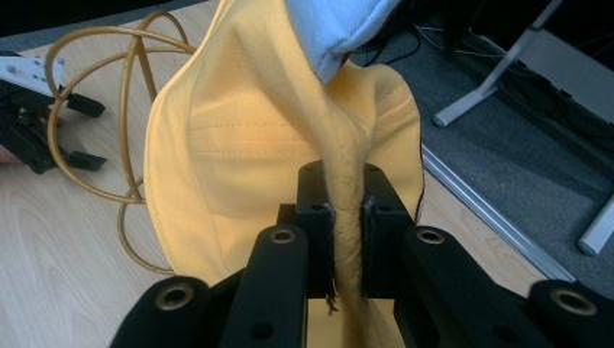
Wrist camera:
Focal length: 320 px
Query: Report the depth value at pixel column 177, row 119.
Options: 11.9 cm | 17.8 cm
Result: 17.8 cm
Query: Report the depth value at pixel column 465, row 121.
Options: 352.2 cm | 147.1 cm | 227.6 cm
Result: 147.1 cm
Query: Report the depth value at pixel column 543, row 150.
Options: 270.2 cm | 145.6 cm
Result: 145.6 cm
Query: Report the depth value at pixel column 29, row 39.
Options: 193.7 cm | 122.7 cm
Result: 122.7 cm
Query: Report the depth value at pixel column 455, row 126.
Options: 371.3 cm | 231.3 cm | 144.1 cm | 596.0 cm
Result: 144.1 cm
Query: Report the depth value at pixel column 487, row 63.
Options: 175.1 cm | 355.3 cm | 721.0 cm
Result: 175.1 cm
